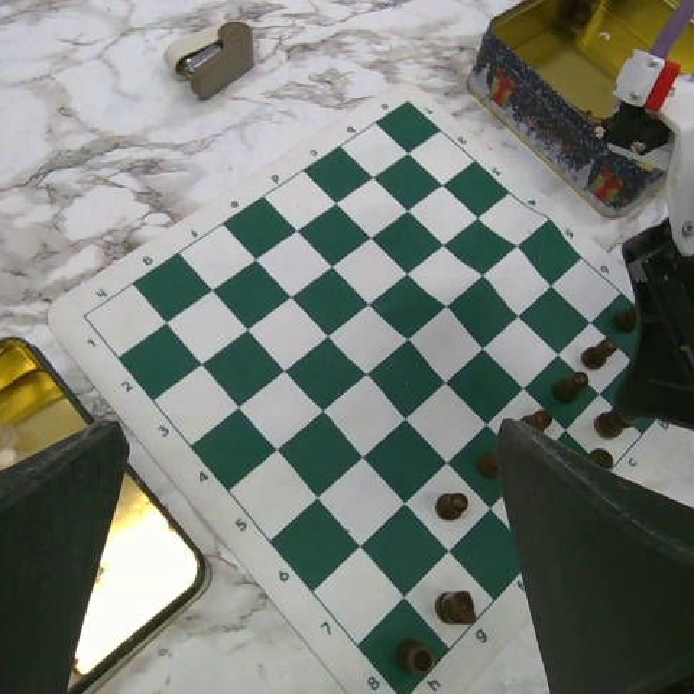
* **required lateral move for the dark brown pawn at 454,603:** right
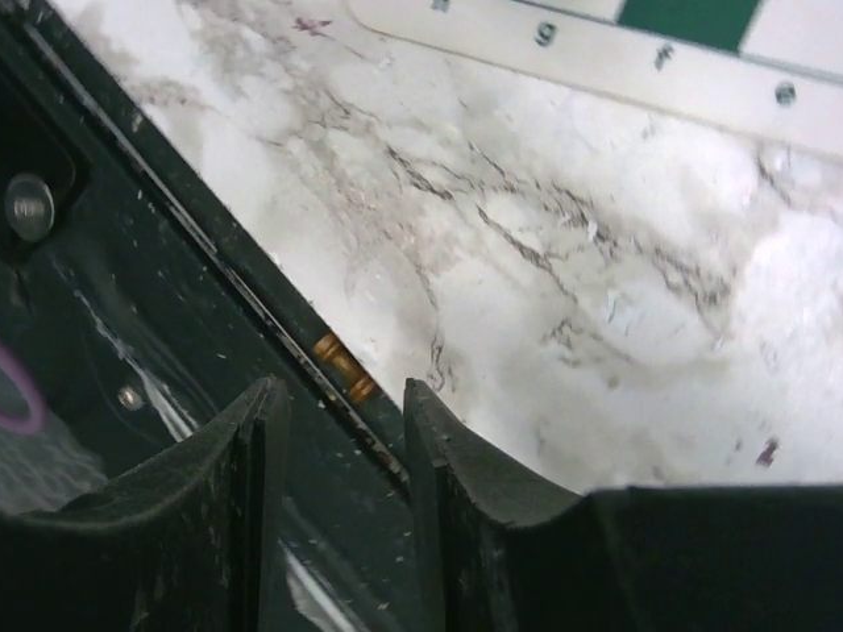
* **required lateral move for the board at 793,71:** right
